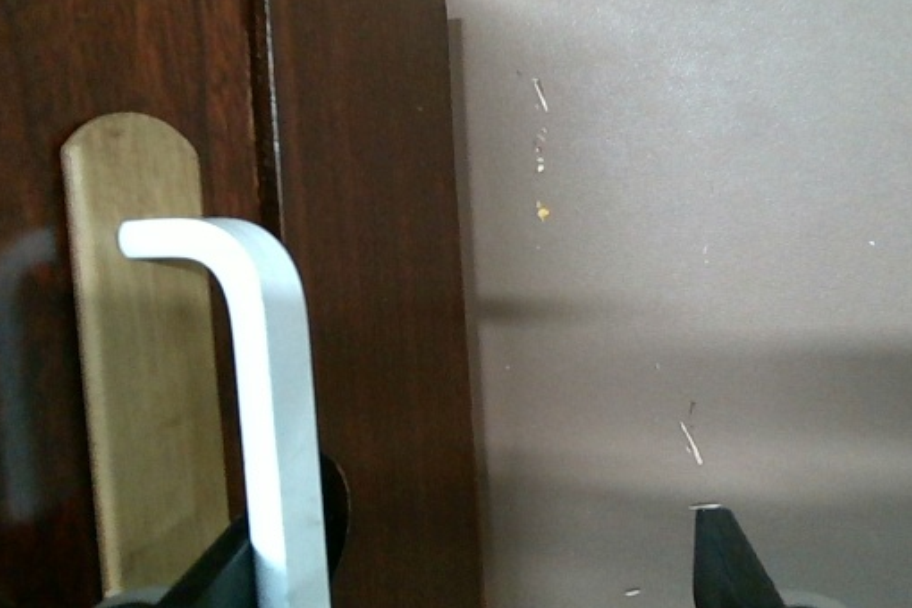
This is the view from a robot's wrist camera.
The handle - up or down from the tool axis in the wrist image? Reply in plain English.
It's up.
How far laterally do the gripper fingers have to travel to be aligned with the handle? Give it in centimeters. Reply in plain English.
It comes to 4 cm to the left.
